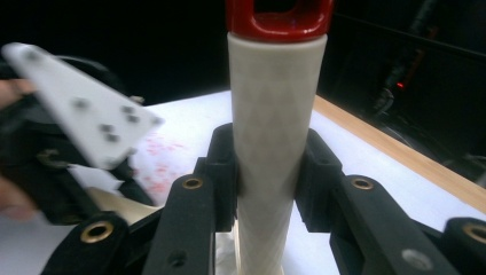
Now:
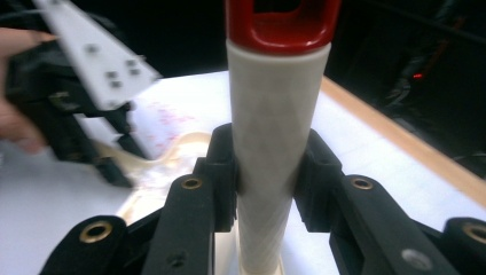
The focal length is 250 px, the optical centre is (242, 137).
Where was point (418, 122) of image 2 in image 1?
[406, 129]
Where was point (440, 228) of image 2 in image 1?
hidden
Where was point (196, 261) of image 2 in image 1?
on the gripper
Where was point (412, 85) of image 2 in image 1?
[394, 95]
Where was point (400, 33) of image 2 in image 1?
[379, 46]
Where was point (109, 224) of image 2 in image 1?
on the gripper
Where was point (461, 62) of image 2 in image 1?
[438, 70]
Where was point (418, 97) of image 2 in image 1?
[403, 106]
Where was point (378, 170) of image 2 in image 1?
hidden
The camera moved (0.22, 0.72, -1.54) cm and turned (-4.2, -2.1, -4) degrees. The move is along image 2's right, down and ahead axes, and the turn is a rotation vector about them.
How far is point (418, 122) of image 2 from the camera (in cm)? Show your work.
In image 1: (406, 129)
Lens distortion: small
With the camera's turn undone = (406, 129) rotated by (4.2, 2.1, 4) degrees = (421, 122)
Disparity in x = 421 - 418 = 3 px, too small to triangulate
Depth by eye ≈ 170.0 cm
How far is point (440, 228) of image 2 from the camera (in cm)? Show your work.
In image 1: hidden, so can't triangulate
Depth by eye ≈ 28.5 cm
